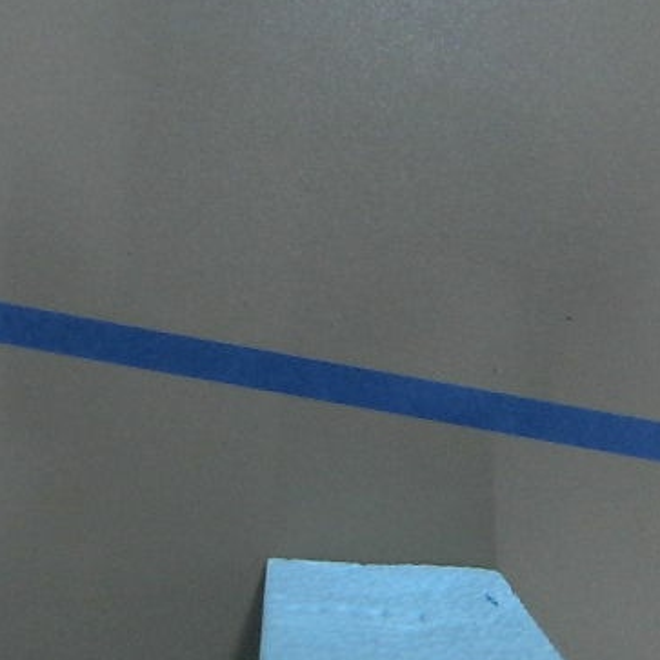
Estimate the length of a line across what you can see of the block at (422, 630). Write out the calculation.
True span: about 5.6 cm
Opposite edges: (262, 630), (540, 630)
Span in pixels = 540 - 262 = 278 px
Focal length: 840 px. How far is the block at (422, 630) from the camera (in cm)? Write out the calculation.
Depth = focal length * true span / span in pixels = 840 * 5.6 / 278 = 16.9 cm
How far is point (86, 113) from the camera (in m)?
0.212
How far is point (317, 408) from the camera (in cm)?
21.3
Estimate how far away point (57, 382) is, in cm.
21.0
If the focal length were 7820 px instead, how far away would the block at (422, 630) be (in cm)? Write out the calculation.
Depth = focal length * true span / span in pixels = 7820 * 5.6 / 278 = 157.5 cm
